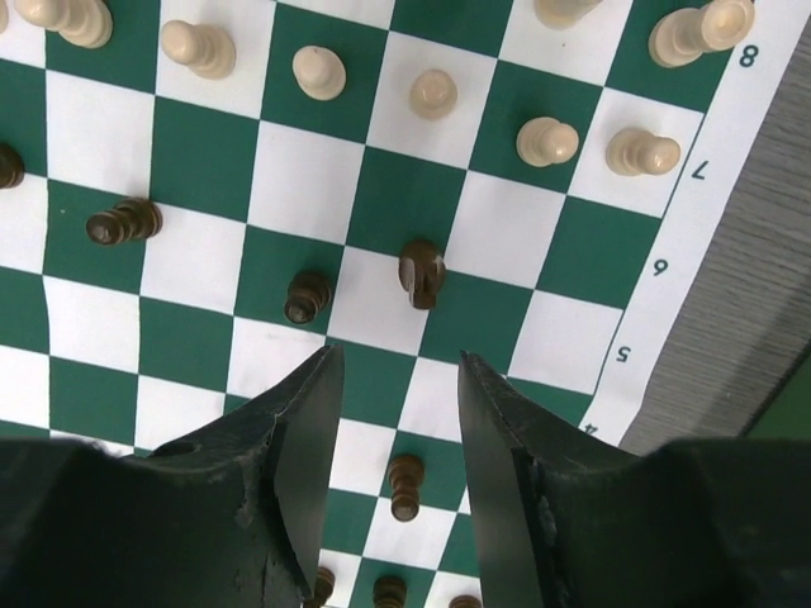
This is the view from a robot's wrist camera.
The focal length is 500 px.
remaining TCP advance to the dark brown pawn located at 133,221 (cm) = 5
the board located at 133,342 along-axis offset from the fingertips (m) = 0.03
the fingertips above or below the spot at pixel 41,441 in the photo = above
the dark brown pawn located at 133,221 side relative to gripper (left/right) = left
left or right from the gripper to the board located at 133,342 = left
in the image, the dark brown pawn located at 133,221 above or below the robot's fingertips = above
